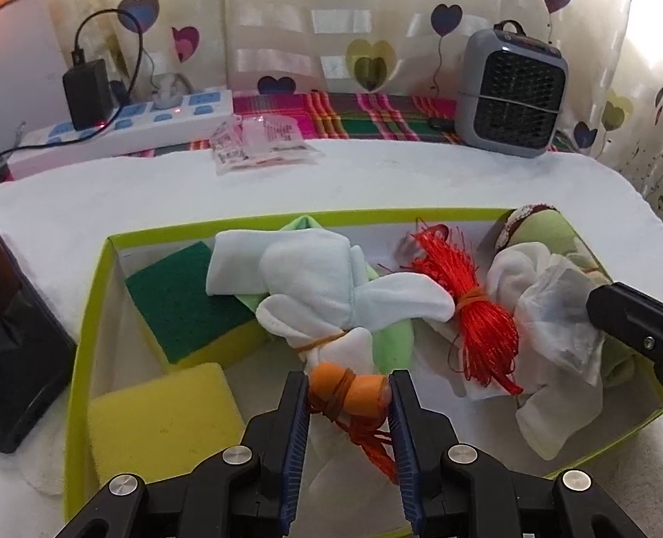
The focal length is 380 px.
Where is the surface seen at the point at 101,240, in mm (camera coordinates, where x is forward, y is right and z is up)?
(218, -153, 20)

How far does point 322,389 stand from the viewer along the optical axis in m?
0.107

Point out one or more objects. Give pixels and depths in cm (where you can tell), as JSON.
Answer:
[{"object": "red cord skein", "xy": [476, 322]}, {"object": "green-rimmed box", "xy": [89, 310], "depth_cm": 14.2}]

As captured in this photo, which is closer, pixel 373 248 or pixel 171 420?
pixel 171 420

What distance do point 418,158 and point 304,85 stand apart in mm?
192

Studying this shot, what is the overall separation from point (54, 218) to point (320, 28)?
0.334 meters

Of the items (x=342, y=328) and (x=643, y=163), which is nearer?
(x=342, y=328)

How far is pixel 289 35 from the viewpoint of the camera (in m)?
0.364

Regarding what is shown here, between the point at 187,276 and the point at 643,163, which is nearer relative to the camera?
the point at 187,276

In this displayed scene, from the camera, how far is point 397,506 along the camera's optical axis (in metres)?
0.127

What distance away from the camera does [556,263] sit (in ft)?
0.521

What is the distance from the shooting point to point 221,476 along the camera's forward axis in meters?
0.068

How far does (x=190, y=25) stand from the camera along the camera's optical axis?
0.343m

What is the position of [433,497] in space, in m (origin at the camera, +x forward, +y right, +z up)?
(0.066, 0.021, -0.047)

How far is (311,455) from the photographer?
0.139 m

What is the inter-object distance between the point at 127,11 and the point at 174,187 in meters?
0.211

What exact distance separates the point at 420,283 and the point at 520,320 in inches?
1.85

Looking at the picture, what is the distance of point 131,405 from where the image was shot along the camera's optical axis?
11.6 cm
